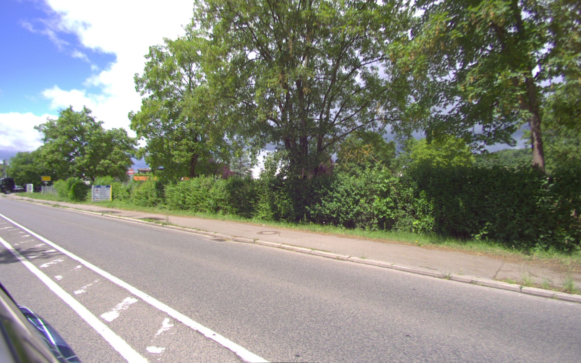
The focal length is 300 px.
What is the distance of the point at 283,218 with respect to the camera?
13.0 metres

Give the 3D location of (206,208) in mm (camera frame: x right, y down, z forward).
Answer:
(-4454, 1516, 16962)

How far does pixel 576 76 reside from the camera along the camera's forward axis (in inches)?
198

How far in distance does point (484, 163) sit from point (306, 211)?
6240mm

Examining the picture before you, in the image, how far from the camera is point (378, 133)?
13.4 meters

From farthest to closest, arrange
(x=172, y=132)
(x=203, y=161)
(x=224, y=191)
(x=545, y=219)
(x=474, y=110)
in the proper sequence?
(x=203, y=161) → (x=172, y=132) → (x=224, y=191) → (x=474, y=110) → (x=545, y=219)

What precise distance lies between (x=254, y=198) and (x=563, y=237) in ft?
34.9

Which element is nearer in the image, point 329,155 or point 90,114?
point 329,155

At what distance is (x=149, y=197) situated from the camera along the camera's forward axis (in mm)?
21690

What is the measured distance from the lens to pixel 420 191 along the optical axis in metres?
9.29

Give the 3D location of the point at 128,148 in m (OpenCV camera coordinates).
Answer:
(-17.39, -3.42, 33.28)

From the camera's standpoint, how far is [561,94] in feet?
18.3

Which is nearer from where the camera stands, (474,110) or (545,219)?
(545,219)

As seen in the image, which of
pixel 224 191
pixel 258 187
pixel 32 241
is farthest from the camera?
pixel 224 191

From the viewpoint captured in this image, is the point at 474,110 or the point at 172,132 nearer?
the point at 474,110

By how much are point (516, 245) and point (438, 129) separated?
400 cm

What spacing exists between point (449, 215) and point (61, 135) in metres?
35.1

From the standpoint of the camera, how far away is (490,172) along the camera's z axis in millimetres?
8048

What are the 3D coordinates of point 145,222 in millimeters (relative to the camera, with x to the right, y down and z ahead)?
(-6313, 1838, 13535)

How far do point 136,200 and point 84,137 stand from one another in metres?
13.9

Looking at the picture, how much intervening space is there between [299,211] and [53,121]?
32.9m

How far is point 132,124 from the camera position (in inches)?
814

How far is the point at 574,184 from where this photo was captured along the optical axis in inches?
270
